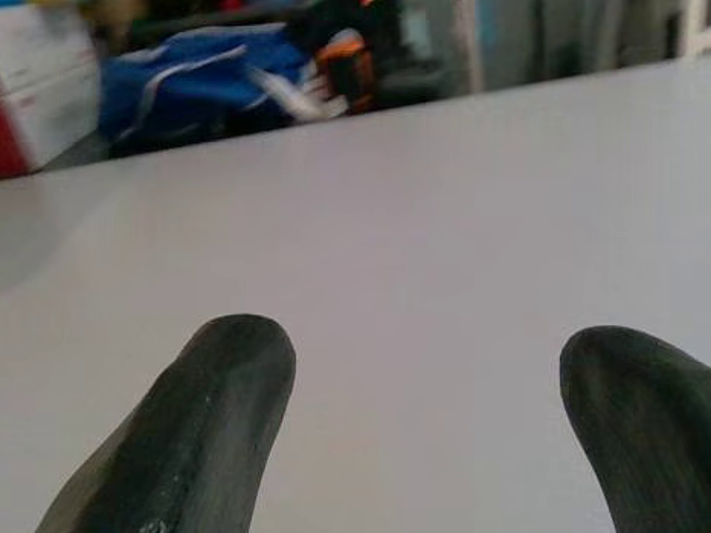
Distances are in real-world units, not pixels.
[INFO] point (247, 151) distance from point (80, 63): 439 mm.
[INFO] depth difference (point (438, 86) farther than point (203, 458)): 798 mm.
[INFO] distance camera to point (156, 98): 864 mm.
